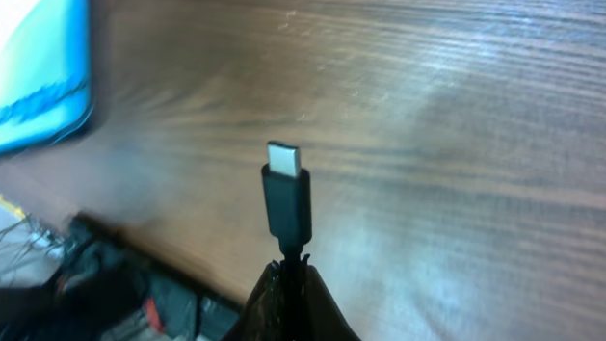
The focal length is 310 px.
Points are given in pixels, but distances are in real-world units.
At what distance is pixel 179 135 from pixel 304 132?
0.484 feet

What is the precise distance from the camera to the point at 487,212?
21.2cm

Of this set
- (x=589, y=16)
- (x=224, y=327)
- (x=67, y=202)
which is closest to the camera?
(x=589, y=16)

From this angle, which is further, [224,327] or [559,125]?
[224,327]

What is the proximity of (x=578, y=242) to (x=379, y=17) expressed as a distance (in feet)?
0.630

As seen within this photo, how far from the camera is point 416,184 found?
0.753 feet

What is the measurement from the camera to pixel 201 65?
0.295 metres

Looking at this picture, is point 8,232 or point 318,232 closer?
point 318,232

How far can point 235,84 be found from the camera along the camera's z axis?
0.282 m

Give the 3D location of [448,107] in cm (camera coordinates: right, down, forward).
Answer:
(9.8, -4.2, 21.0)

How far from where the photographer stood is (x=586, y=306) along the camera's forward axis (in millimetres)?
199

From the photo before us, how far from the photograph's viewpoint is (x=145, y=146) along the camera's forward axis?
35.6 cm

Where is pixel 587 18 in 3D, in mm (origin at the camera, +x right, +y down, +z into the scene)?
(155, -83, 171)

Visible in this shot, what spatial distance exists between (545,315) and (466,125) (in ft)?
0.452

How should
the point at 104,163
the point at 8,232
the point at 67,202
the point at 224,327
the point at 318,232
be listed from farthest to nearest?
1. the point at 8,232
2. the point at 67,202
3. the point at 104,163
4. the point at 224,327
5. the point at 318,232

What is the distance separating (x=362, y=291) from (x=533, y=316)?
11.9 cm

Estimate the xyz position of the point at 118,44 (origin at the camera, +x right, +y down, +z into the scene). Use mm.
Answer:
(-206, -140, 341)

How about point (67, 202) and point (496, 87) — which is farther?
point (67, 202)

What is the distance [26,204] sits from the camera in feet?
1.721

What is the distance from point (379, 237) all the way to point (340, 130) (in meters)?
0.091

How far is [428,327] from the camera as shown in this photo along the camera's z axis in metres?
0.249

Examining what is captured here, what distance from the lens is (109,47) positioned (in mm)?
349

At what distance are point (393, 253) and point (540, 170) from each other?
11.5 cm
